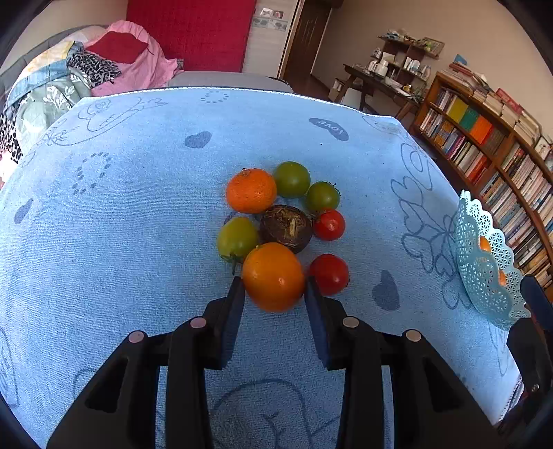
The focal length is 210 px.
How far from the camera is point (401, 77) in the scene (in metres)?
1.484

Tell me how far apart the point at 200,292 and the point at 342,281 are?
0.095 metres

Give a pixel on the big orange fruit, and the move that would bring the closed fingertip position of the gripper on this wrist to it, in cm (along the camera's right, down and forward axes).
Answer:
(273,276), offset (0.0, -0.9, -1.8)

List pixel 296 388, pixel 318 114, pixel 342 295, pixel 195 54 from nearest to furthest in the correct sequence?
pixel 296 388
pixel 342 295
pixel 318 114
pixel 195 54

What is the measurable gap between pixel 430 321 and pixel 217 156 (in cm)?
27.2

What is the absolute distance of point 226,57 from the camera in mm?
2066

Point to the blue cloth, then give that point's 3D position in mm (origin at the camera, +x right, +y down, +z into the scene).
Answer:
(121, 225), at (-121, -2, 138)

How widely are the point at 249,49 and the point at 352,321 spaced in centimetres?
336.4

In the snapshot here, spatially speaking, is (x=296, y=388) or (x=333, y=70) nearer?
(x=296, y=388)

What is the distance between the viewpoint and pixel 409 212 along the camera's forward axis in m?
0.232

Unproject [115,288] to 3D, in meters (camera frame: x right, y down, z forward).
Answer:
(-0.108, 0.041, 0.110)

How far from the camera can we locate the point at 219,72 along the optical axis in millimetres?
1632

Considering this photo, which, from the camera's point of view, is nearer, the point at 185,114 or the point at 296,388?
the point at 296,388

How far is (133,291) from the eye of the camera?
11.4 centimetres

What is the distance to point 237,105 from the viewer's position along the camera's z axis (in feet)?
1.020

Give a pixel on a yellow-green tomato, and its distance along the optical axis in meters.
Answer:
[237, 239], 0.134 meters

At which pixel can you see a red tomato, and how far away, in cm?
[329,274], 13.4 cm

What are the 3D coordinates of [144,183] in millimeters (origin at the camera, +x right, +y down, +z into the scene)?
(-119, -41, 167)

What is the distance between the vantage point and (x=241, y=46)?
1.996 m

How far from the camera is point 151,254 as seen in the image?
0.435ft

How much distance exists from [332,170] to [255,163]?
0.302 ft
